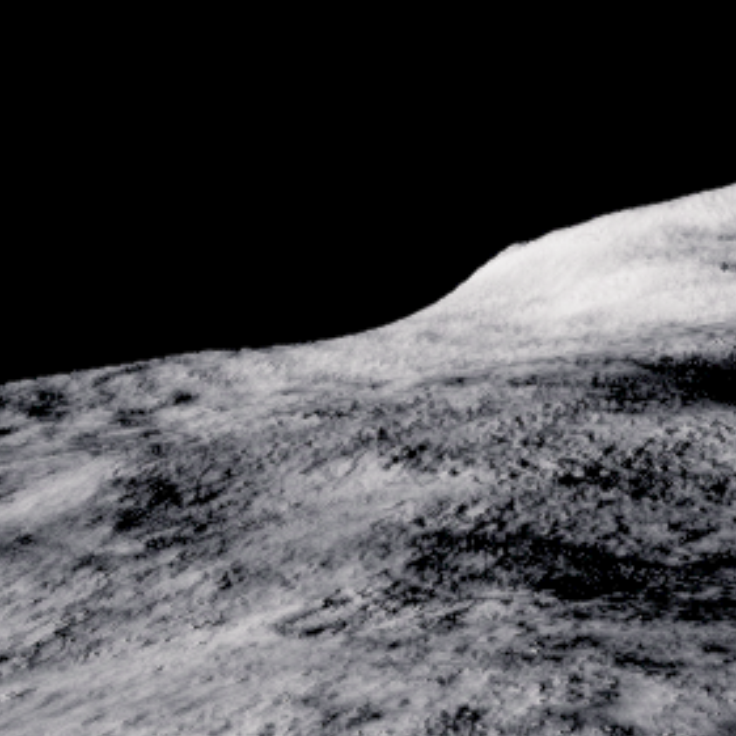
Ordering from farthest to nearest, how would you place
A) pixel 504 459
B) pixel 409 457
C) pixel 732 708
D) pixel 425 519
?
pixel 409 457 → pixel 504 459 → pixel 425 519 → pixel 732 708

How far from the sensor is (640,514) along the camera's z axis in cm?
3448

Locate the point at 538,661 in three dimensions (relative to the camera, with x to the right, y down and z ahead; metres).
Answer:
(2.12, 3.72, 10.01)

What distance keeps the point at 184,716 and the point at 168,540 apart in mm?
33381

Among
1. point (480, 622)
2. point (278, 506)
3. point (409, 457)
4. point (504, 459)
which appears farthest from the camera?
point (409, 457)

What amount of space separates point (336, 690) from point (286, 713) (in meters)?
1.09

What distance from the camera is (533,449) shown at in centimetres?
5634

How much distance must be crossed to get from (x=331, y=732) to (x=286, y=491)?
4787cm

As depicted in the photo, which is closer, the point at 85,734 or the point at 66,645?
the point at 85,734

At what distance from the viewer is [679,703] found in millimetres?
6950

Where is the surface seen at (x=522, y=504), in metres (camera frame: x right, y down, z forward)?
(7.58, 6.95, 40.09)

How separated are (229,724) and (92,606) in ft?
71.3

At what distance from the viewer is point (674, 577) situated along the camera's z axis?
811 inches

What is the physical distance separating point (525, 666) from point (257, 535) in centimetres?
3232

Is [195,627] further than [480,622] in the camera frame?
Yes

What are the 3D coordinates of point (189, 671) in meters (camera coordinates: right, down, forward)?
(-3.41, 5.96, 15.73)

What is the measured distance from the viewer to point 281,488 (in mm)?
56680

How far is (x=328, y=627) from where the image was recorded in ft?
62.7

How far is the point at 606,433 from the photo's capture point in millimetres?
57790

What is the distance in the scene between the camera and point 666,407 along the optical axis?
2633 inches

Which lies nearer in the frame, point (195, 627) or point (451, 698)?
point (451, 698)

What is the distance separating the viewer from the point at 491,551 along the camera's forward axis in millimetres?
30037

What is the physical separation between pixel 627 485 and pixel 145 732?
35082 mm
